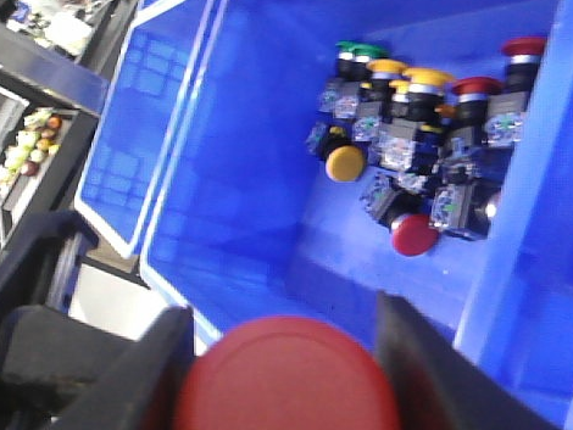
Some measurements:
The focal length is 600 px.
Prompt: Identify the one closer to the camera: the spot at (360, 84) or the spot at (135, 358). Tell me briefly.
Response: The spot at (135, 358), I think.

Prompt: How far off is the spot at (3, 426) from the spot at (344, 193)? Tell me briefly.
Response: Around 45.8 centimeters, point to point.

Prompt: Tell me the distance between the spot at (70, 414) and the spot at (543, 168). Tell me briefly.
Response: About 18.7 centimeters, straight-line.

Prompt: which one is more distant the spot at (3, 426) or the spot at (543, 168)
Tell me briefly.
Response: That's the spot at (543, 168).

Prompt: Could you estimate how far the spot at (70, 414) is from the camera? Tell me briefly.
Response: Around 7.9 centimeters.

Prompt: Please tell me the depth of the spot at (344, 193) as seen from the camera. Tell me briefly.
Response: About 59.8 centimeters.

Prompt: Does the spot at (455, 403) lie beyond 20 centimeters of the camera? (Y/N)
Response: N

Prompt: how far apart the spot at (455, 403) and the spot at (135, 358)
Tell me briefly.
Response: Roughly 4.6 centimeters in a straight line.

